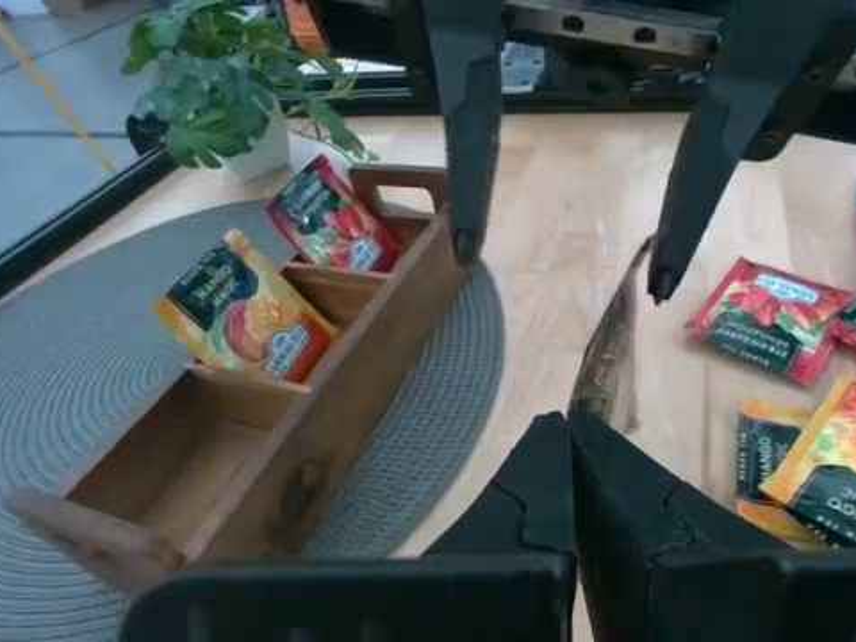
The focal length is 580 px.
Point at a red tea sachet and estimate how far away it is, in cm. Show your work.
Location: (769, 311)
Edges: (713, 292), (832, 341)
Span in pixels = √((832 - 713)² + (341 - 292)²) = 129 px
Actual span ≈ 6.3 cm
Depth = focal length · actual span / span in pixels = 580 · 6.3 / 129 = 28.3 cm
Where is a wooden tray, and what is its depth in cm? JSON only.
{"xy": [193, 484], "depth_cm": 26.4}
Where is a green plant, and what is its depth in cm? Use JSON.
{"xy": [218, 43], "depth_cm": 45.5}
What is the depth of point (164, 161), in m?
0.556
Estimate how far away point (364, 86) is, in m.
0.608
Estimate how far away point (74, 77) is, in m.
3.929
